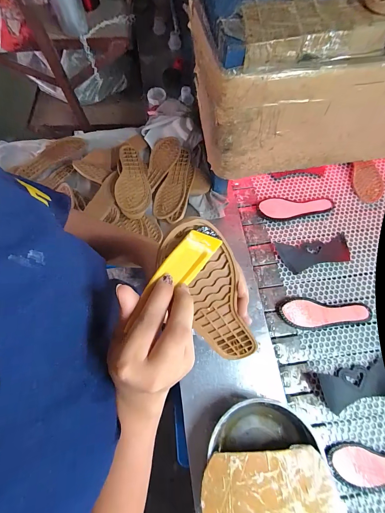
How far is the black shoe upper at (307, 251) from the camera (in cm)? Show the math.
Opposite edges: (278, 257), (348, 247)
Physical size ≈ 20.2 cm
Size in pixels = √((348 - 278)² + (257 - 247)²) = 71 px
Focal length ≈ 250 px
Depth = focal length · physical size / size in pixels = 250 · 20.2 / 71 = 71.1 cm
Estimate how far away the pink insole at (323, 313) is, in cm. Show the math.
Opposite edges: (277, 313), (371, 313)
Physical size ≈ 24.5 cm
Size in pixels = 371 - 277 = 94 px
Depth = focal length · physical size / size in pixels = 250 · 24.5 / 94 = 65.2 cm
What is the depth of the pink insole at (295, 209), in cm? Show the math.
Opposite edges: (257, 208), (332, 208)
Physical size ≈ 23.0 cm
Size in pixels = 332 - 257 = 75 px
Depth = focal length · physical size / size in pixels = 250 · 23.0 / 75 = 76.7 cm
